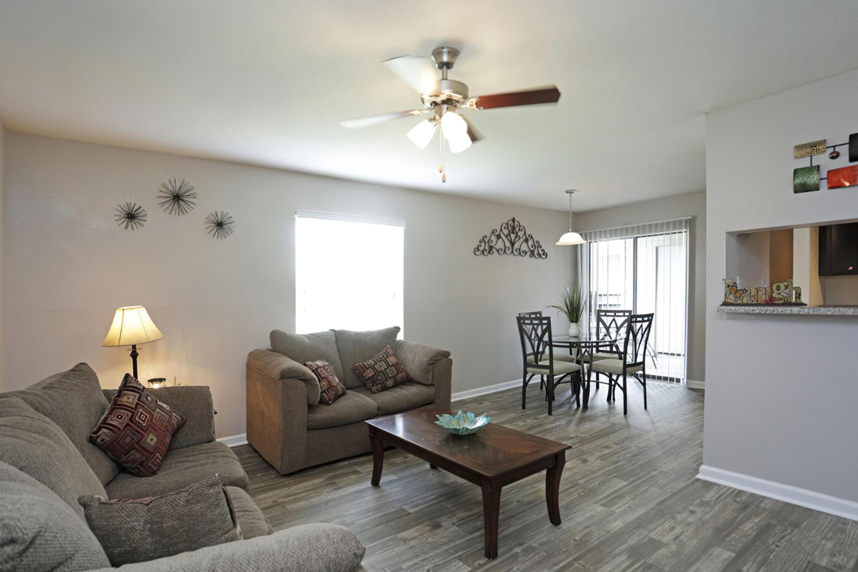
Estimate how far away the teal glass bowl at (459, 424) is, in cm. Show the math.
Edge pixels: (436, 415), (489, 422)
Real span ≈ 33.7 cm
Span in pixels = √((489 − 436)² + (422 − 415)²) = 53 px
Focal length ≈ 450 px
Distance = focal length × real span / span in pixels = 450 × 33.7 / 53 = 286.1 cm
